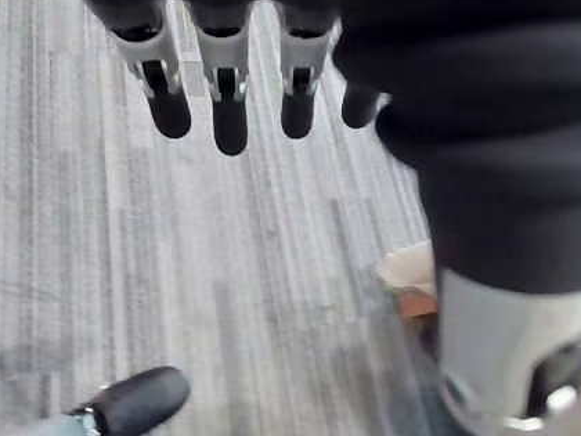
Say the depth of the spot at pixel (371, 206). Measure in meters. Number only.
0.790
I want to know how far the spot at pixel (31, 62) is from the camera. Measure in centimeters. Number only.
65.3
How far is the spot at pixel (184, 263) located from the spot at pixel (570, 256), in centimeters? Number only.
60.6
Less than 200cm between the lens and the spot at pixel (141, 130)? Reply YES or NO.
YES
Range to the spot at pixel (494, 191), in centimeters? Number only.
6.2
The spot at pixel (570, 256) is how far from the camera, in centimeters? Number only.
6.5
